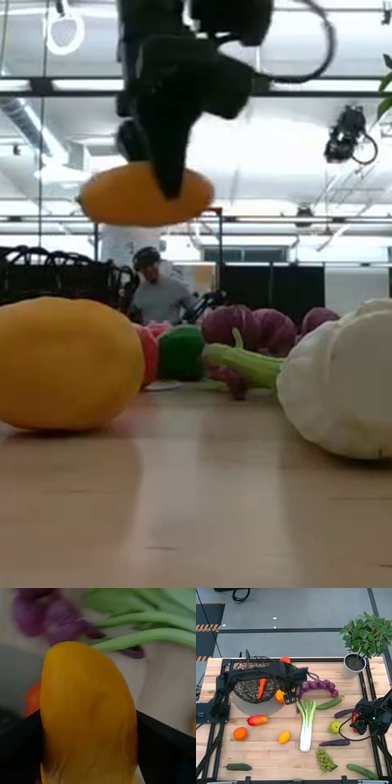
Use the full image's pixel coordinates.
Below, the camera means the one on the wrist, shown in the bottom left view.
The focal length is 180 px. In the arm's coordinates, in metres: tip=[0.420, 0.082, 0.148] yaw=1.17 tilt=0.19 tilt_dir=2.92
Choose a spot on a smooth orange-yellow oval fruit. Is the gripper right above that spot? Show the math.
Smooth orange-yellow oval fruit: pixel (87, 713)
Spot straight below the gripper: (89, 718)
Error right in the picture ~ -0.003 m
Error up in the picture ~ 0.012 m
Picture right, in the arm's axes = (cos(yaw), sin(yaw)) = (cos(1.17), sin(1.17)) = (0.390, 0.921)
Picture up, in the arm's axes = (-sin(yaw), cos(yaw)) = (-0.921, 0.390)
Move = error right * picture right + error up * picture up = -0.003 * (0.390, 0.921) + 0.012 * (-0.921, 0.390) = (-0.012, 0.002) m
New position = tip + move = (0.420, 0.082) + (-0.012, 0.002) = (0.408, 0.084) m
Distance to move = sqrt((-0.012)**2 + 0.002**2) = 0.012 m
Lined up (within 0.02 m)? 0.012 < 0.02, so yes
